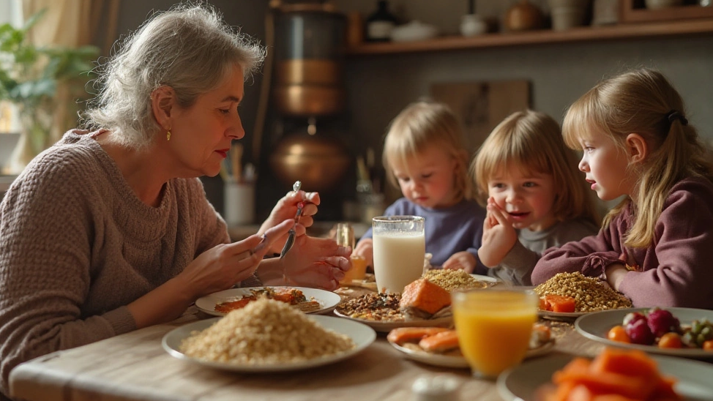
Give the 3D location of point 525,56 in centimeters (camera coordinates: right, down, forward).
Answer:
(79, -67, 366)

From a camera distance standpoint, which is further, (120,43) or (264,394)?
(120,43)

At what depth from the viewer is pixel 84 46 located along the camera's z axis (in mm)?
3031

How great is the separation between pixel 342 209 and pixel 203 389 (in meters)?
3.08

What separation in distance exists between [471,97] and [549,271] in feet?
6.91

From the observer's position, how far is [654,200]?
161 centimetres

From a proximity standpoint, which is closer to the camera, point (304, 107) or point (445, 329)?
point (445, 329)

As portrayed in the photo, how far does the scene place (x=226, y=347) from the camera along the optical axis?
106 centimetres

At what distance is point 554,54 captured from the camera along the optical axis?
11.8ft

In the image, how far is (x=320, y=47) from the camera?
3.65 meters

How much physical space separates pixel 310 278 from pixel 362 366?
71 cm

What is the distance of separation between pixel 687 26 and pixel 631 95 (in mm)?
1500

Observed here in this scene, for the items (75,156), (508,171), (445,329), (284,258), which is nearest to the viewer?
(445,329)

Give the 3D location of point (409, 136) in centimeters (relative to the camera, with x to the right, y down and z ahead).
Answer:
(17, -20, 248)

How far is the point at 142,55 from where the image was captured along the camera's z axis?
5.20 feet

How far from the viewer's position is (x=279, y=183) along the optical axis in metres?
4.09

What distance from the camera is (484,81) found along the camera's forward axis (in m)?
3.75

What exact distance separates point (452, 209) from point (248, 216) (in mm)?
1326

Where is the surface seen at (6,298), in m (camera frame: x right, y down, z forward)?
(-0.58, 0.16, 1.26)

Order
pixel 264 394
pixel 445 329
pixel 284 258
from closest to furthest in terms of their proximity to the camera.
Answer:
pixel 264 394 < pixel 445 329 < pixel 284 258

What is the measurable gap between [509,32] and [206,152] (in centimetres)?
225

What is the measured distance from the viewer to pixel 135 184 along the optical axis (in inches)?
62.9

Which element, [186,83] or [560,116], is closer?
[186,83]
